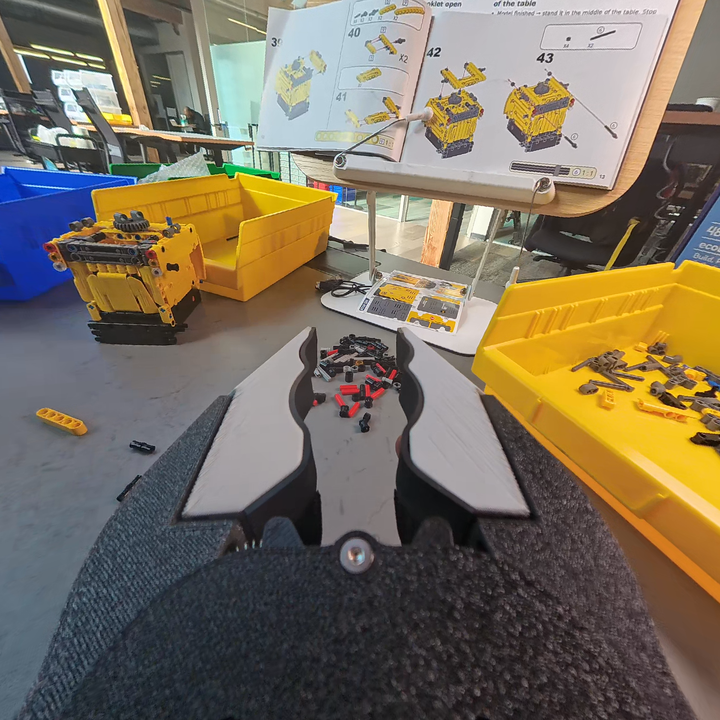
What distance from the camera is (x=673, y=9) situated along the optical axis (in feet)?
0.771

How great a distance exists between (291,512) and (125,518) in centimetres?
3.3

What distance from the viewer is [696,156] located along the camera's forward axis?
107.1 centimetres

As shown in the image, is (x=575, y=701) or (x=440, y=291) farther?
(x=440, y=291)

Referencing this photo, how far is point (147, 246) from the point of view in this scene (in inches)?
10.46

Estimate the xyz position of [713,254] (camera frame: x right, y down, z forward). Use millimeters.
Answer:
(383, -114, 327)

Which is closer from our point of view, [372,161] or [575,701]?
[575,701]

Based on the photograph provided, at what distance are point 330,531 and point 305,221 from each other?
43.4cm

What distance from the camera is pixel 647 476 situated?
16.1cm

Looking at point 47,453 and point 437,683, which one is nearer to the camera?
point 437,683

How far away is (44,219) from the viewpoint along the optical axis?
0.362 meters

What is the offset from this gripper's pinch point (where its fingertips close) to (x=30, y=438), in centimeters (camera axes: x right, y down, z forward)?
(-23.0, 6.9, 5.8)

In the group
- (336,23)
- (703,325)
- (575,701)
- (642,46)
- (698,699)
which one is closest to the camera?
(575,701)

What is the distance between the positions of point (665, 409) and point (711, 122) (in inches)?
54.17

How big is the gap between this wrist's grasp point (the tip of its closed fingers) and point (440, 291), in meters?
0.329

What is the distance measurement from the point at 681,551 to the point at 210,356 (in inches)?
14.55

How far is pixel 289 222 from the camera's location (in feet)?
1.397

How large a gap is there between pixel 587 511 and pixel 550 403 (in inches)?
6.41

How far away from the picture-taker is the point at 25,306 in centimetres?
34.9

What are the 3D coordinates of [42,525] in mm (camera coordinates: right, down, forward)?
(-176, 92, 167)

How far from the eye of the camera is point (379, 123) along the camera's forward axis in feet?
0.944

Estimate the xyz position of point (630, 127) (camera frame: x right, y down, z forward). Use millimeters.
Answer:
(224, -192, 250)

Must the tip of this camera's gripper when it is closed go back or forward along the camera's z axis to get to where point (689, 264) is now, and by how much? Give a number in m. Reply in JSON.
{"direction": "forward", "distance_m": 0.176}

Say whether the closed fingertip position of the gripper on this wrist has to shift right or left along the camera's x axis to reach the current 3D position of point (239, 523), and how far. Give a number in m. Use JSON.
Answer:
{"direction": "left", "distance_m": 0.024}

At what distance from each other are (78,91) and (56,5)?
447.6 centimetres

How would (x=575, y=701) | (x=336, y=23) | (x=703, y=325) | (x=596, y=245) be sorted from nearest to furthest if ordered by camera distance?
(x=575, y=701) < (x=336, y=23) < (x=703, y=325) < (x=596, y=245)

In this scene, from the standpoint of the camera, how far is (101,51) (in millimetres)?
4786
